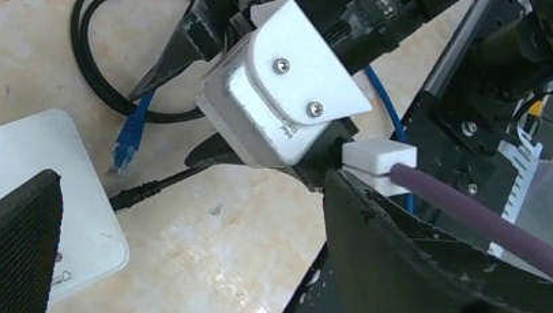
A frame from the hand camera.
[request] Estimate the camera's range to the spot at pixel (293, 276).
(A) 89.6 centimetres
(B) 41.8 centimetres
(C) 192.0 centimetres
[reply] B
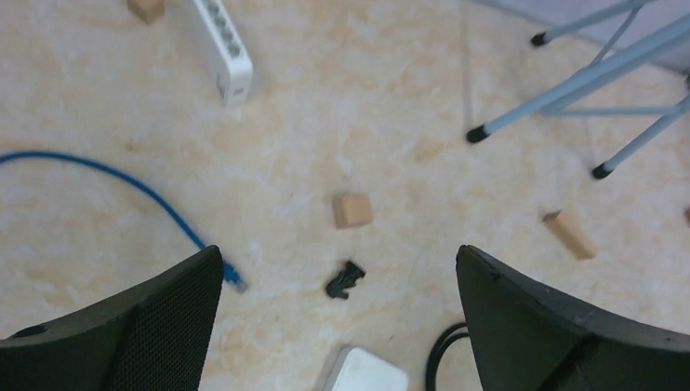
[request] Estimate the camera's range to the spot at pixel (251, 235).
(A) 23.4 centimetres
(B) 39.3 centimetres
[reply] B
